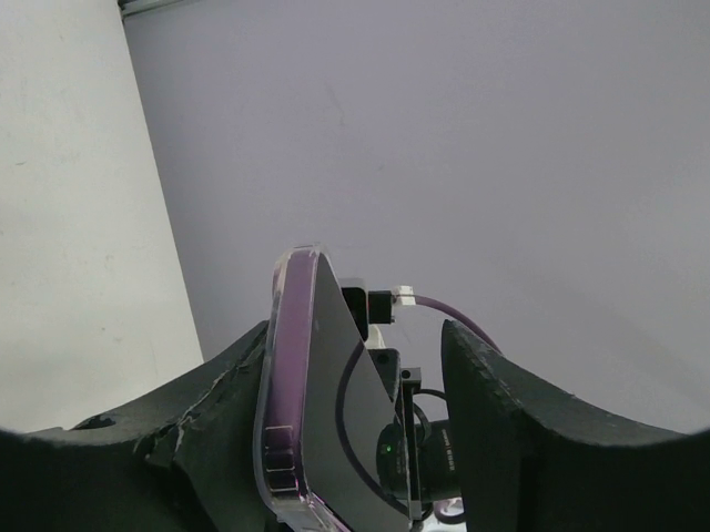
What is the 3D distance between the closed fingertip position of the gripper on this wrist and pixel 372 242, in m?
0.577

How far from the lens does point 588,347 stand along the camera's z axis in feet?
2.249

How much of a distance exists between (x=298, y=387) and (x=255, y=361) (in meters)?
0.011

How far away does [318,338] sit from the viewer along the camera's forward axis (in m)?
0.122

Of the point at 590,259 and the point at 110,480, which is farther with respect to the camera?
the point at 590,259

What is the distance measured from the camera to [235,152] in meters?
0.749

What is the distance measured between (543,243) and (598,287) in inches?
4.01

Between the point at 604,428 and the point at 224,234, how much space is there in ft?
2.383

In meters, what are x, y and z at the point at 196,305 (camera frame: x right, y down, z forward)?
(-0.243, 0.061, 0.749)

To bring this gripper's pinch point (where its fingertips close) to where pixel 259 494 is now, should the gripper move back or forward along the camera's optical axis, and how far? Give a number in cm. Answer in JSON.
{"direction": "back", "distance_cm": 4.1}

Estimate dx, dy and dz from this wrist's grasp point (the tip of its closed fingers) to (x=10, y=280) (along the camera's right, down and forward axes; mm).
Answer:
(-285, -8, 250)

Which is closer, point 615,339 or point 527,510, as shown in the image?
point 527,510

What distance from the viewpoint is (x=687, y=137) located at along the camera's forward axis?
0.673 meters

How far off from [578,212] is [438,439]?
0.481 m

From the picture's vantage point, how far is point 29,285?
41.7 cm

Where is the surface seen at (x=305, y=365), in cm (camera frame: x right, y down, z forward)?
(-1.1, 2.3, 11.0)

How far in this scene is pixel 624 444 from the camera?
0.043 meters

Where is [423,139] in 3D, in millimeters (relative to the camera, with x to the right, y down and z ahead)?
(102, -189, 717)

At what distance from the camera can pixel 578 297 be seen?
0.687 meters

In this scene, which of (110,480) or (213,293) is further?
(213,293)

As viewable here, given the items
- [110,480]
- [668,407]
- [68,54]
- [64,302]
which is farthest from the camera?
[668,407]

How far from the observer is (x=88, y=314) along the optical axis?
0.482m

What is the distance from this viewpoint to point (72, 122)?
0.542m

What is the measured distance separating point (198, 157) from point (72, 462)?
0.764 meters

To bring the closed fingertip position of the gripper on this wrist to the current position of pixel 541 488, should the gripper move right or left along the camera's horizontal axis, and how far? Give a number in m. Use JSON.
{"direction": "right", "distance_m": 0.022}

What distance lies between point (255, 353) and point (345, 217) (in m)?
0.623

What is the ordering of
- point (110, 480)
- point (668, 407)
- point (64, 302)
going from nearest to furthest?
1. point (110, 480)
2. point (64, 302)
3. point (668, 407)
